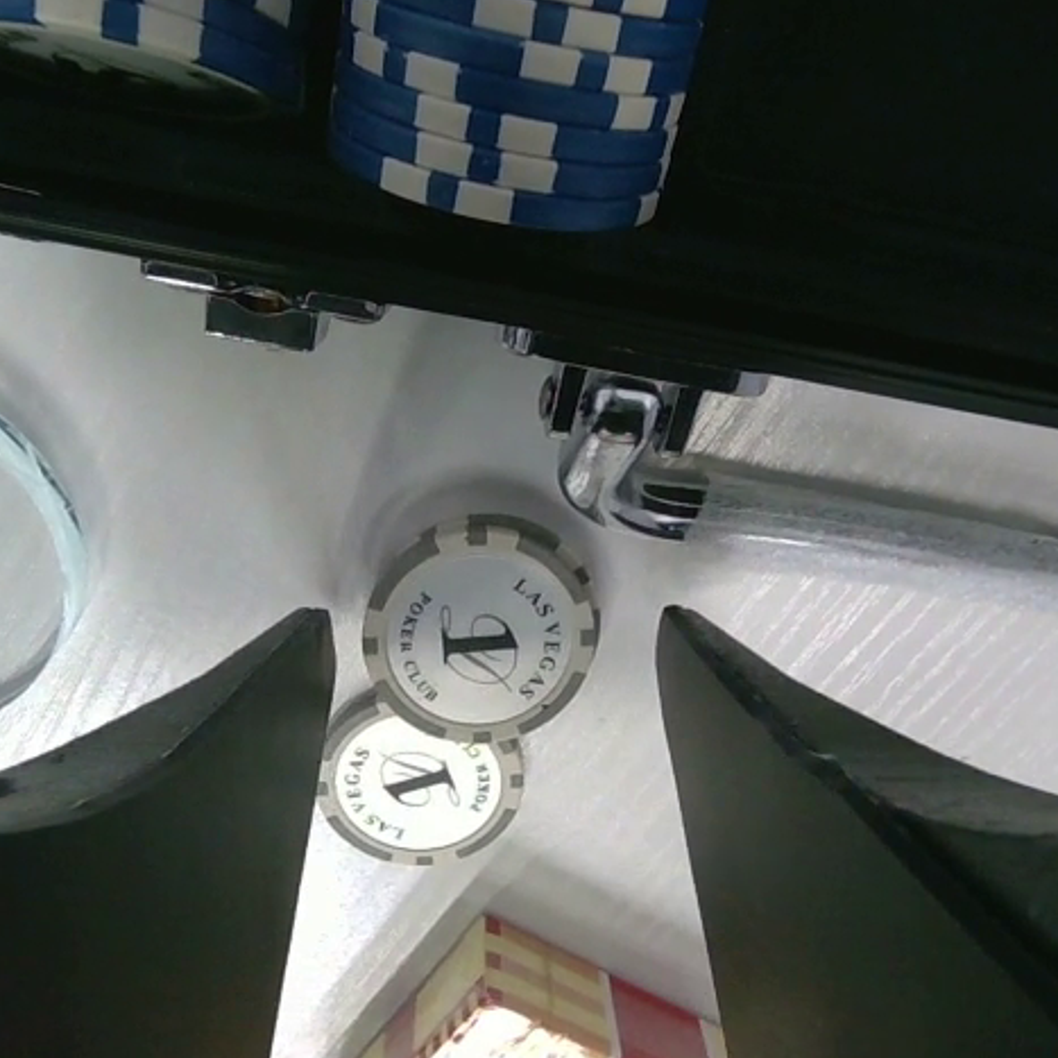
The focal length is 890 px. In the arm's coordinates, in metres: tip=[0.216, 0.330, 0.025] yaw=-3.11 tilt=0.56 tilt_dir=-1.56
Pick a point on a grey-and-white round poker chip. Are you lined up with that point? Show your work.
Grey-and-white round poker chip: pixel (481, 624)
Going straight down, the gripper lands at: (492, 609)
Offset right in the image ≈ -0.002 m
Offset up in the image ≈ -0.003 m
Image right, in the arm's axes = (cos(yaw), sin(yaw)) = (cos(-3.11), sin(-3.11)) = (-1.000, -0.032)
Image up, in the arm's axes = (-sin(yaw), cos(yaw)) = (0.032, -1.000)
Move = offset right * image right + offset up * image up = -0.002 * (-1.000, -0.032) + (-0.003) * (0.032, -1.000) = (0.002, 0.003) m
Target = tip + move = (0.216, 0.330) + (0.002, 0.003) = (0.218, 0.333) m
Distance to move = sqrt(0.002^2 + 0.003^2) = 0.004 m
Lined up (within 0.02 m)? 0.004 < 0.02, so yes
